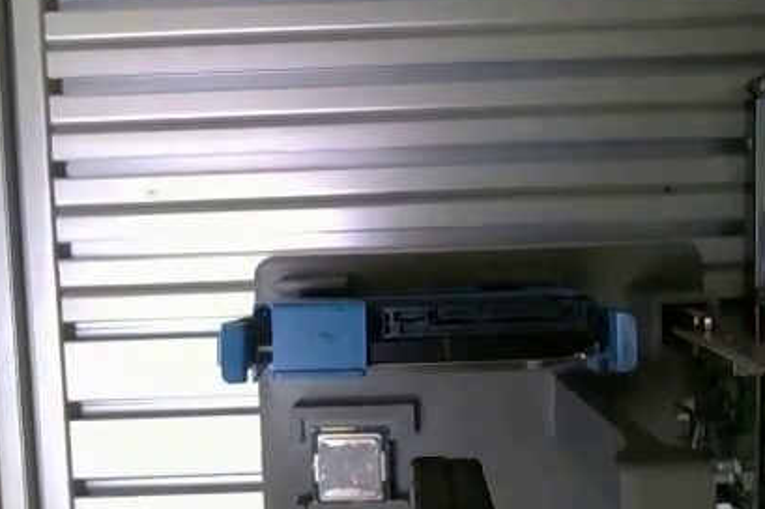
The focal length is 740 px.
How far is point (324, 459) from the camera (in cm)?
34.8
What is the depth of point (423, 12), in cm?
35.3
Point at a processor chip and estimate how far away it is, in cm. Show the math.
Pixel: (348, 457)
Endpoints: (313, 466), (386, 466)
Size in the image = 386 - 313 = 73 px
True size ≈ 3.4 cm
Distance = focal length · true size / size in the image = 740 · 3.4 / 73 = 34.5 cm
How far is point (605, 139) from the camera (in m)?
0.358
